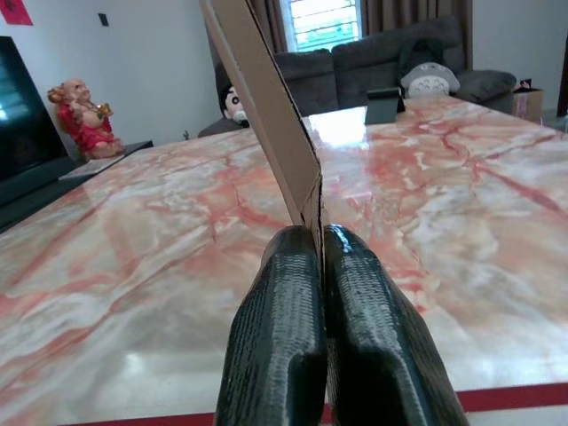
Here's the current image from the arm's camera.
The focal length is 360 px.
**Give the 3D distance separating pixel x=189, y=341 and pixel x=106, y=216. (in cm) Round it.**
38

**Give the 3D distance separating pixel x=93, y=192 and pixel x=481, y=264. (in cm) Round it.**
71

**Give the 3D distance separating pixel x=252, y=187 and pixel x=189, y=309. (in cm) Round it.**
27

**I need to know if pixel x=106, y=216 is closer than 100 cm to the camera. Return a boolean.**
true

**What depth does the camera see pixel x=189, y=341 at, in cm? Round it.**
27

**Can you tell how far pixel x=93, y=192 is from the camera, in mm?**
732

